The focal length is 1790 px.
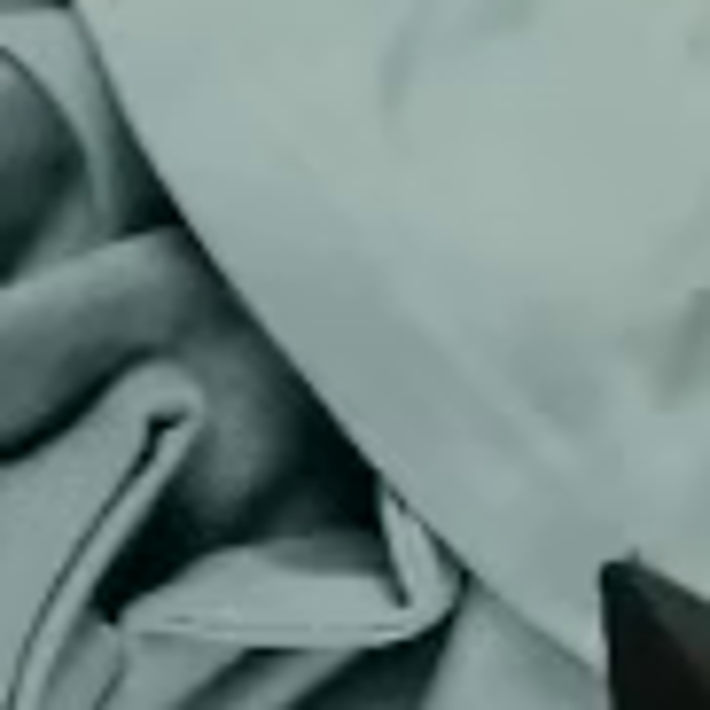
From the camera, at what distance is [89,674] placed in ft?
1.064

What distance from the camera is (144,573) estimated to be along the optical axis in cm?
33.6

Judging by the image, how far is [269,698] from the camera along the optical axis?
1.073 feet

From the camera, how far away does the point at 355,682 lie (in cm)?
33.4

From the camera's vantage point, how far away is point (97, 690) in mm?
324

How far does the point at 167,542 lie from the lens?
0.336 m
